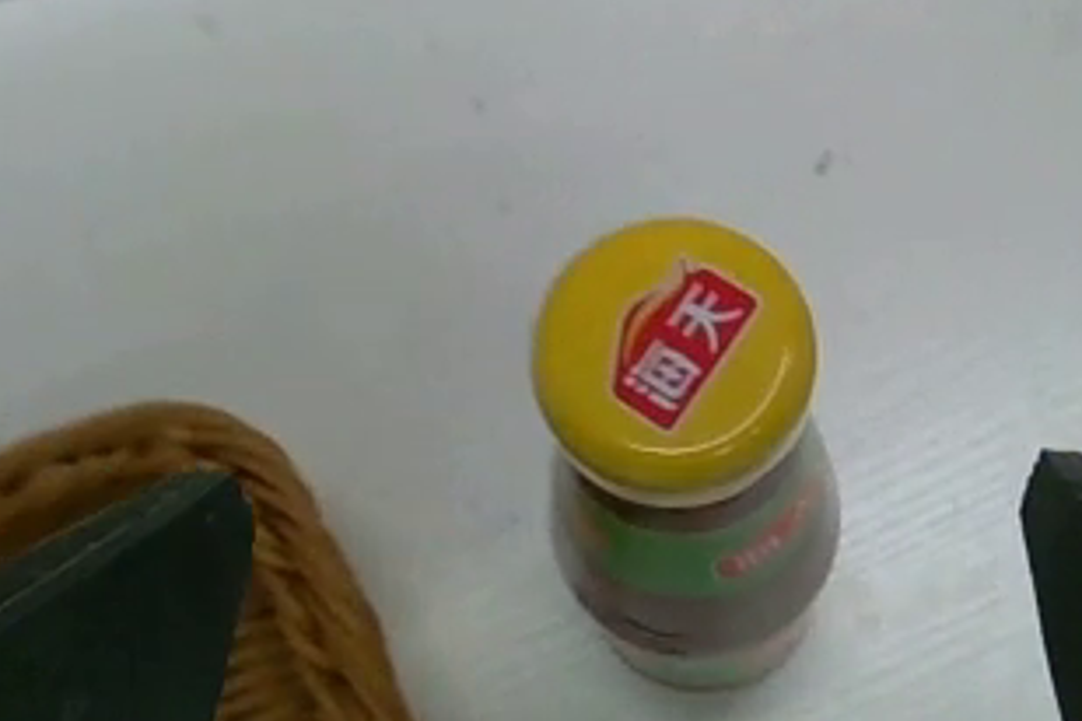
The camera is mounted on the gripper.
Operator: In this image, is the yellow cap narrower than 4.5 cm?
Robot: yes
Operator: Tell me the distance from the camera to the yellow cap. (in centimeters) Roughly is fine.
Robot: approx. 16 cm
